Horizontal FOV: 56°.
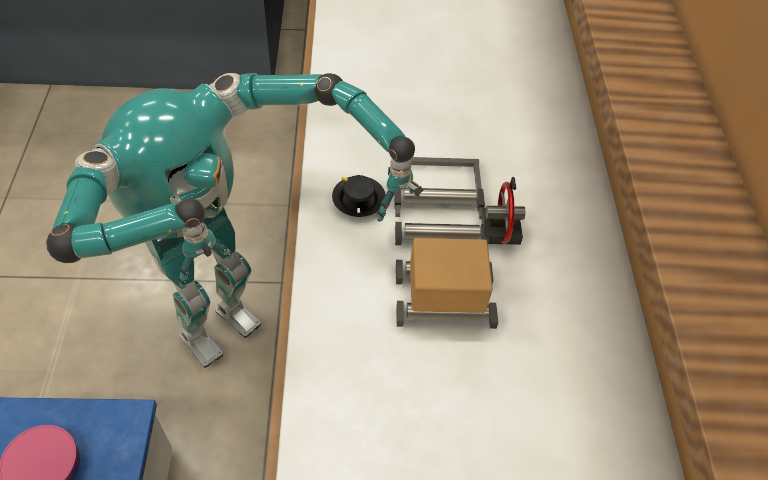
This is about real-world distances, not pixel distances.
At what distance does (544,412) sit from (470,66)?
1458 mm

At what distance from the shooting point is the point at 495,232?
7.642 ft

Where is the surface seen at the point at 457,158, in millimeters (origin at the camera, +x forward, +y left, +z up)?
(2540, -259, 287)

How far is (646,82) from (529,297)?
0.730m

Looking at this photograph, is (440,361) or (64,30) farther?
(64,30)

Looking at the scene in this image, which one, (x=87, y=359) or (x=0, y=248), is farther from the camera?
(x=0, y=248)

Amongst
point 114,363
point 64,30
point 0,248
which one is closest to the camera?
point 114,363

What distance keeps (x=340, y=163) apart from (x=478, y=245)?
664mm

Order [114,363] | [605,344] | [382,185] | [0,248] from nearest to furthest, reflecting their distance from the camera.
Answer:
1. [605,344]
2. [382,185]
3. [114,363]
4. [0,248]

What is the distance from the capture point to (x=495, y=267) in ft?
7.533

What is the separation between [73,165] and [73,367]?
3.723ft

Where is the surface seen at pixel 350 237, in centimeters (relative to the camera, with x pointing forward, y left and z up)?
(233.9, 10.9, 0.8)

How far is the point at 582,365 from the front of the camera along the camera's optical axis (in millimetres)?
2103

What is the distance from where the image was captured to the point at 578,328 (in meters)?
2.177

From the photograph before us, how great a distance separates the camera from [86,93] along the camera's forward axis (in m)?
3.902

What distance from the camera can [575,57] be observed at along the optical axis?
2.937 metres

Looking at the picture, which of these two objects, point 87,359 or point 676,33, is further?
point 87,359

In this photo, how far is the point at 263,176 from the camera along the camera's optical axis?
361.1 cm

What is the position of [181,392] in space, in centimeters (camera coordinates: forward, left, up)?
(290.7, 81.6, -61.4)

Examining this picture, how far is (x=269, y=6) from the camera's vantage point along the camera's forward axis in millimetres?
3741

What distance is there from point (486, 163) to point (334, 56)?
78.6 cm

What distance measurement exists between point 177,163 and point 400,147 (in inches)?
25.52

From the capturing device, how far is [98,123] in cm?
377.4
